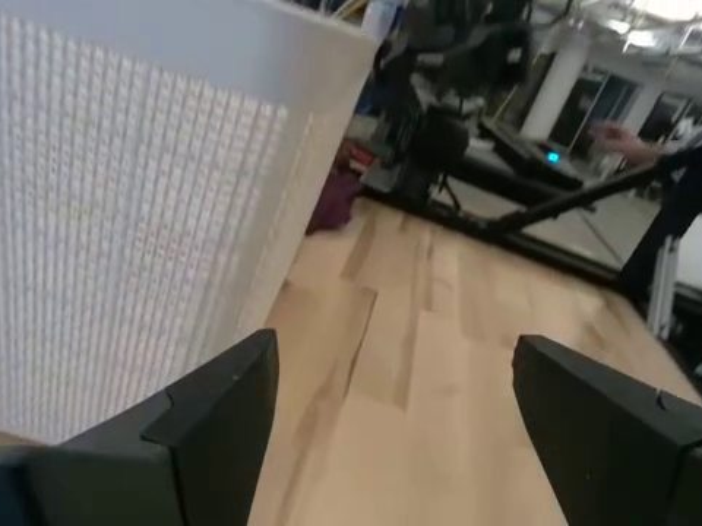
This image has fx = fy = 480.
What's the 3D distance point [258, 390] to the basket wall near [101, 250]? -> 12.7 cm
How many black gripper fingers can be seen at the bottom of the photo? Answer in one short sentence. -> There are two black gripper fingers.
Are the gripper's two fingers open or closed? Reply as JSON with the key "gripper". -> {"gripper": "open"}
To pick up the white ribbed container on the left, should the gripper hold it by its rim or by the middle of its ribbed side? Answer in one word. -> Rim
